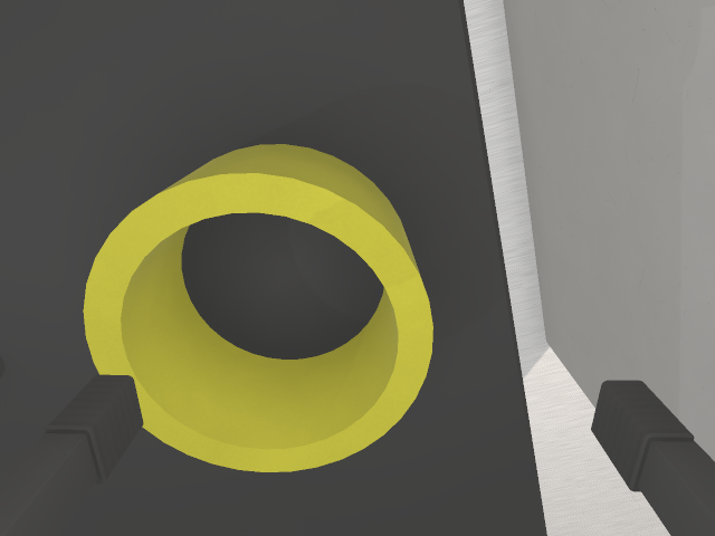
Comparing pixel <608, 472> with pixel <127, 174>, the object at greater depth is pixel <608, 472>.
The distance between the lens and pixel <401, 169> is 6.1 in.
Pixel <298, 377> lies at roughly 6.8 in from the camera.
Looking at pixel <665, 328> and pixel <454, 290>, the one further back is pixel <665, 328>.
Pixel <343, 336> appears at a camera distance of 7.1 in.
